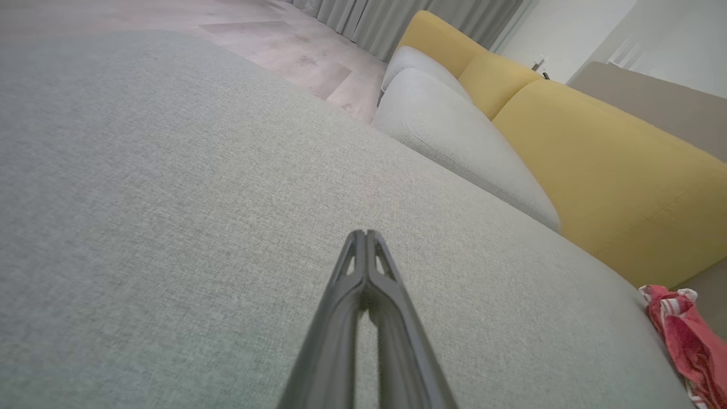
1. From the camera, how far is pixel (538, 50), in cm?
I'd say 201.1 cm.
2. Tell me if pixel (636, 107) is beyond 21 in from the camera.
yes
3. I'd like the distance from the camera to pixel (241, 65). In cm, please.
The depth is 34.9 cm.
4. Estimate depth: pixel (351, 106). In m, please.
About 1.564 m from the camera.
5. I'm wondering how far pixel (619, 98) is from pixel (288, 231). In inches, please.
~64.9 in
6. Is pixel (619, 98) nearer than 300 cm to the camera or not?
yes
